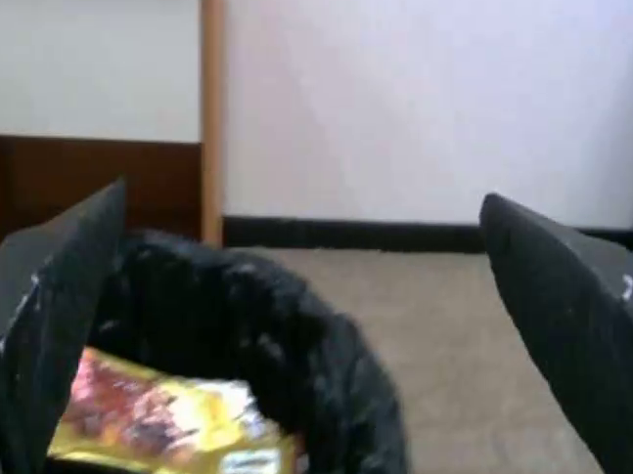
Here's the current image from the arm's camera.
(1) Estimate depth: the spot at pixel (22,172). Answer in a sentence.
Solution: The spot at pixel (22,172) sits about 78.3 centimeters away.
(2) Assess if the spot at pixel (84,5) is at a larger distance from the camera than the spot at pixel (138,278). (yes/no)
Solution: yes
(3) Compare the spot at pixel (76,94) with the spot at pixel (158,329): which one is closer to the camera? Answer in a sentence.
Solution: The spot at pixel (158,329) sits closer.
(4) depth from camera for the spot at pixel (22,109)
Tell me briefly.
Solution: Roughly 46.7 centimeters.
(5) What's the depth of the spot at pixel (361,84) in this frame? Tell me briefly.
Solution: 85.7 centimeters.
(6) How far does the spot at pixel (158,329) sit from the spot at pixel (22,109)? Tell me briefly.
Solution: Best guess: 27.6 centimeters.
